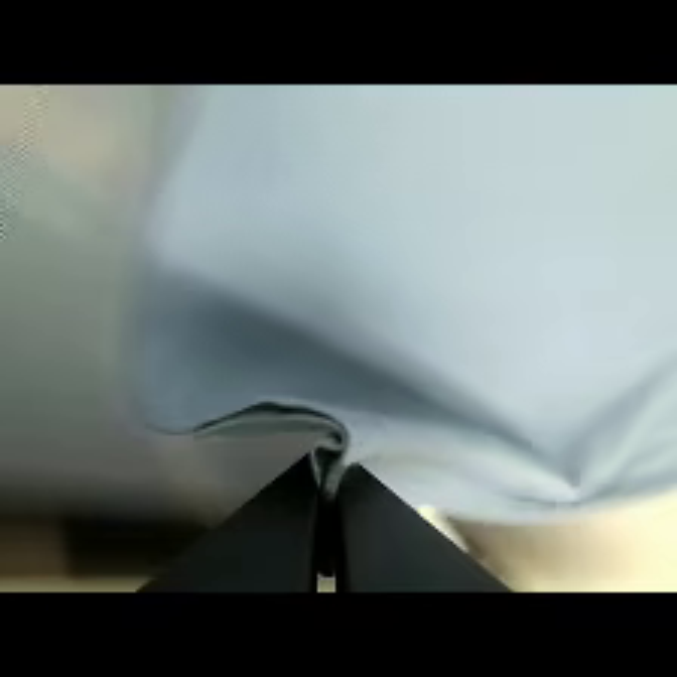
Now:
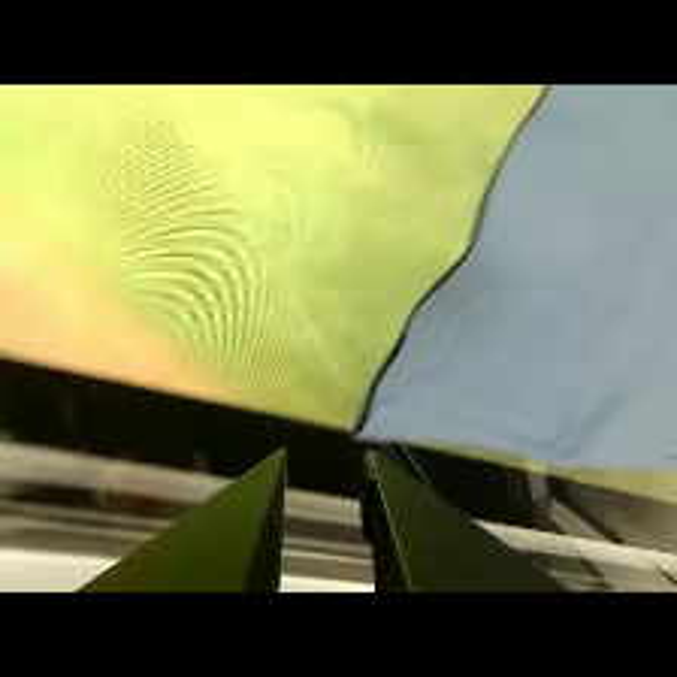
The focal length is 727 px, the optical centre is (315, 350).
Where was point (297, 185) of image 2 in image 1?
out of view
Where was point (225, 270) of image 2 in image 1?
out of view
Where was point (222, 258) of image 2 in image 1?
out of view
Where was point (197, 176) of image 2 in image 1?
out of view
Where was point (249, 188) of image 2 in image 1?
out of view
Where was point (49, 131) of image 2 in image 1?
out of view
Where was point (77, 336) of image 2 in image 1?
out of view
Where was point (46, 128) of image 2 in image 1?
out of view
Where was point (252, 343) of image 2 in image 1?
out of view
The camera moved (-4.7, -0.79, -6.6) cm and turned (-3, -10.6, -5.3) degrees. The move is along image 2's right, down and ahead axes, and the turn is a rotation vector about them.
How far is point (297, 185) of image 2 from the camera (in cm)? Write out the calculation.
In image 1: out of view, so can't triangulate
Estimated depth ≈ 23.2 cm
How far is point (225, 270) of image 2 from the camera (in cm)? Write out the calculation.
In image 1: out of view, so can't triangulate
Estimated depth ≈ 24.0 cm
